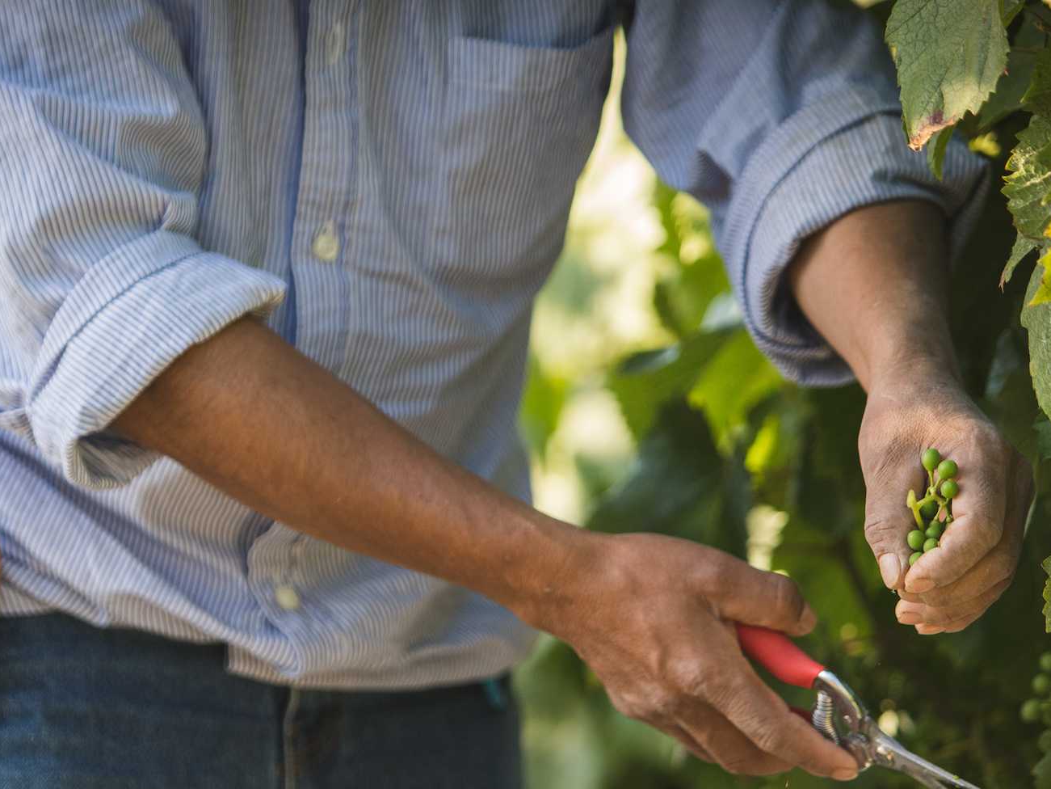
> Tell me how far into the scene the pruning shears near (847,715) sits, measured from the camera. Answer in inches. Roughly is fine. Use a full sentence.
The pruning shears near (847,715) appears at a camera distance of 47 inches.
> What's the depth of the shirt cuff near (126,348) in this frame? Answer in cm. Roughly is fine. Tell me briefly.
The depth of the shirt cuff near (126,348) is 115 centimetres.
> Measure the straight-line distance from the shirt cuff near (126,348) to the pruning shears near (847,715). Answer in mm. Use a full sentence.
The vector from the shirt cuff near (126,348) to the pruning shears near (847,715) has a length of 343 millimetres.
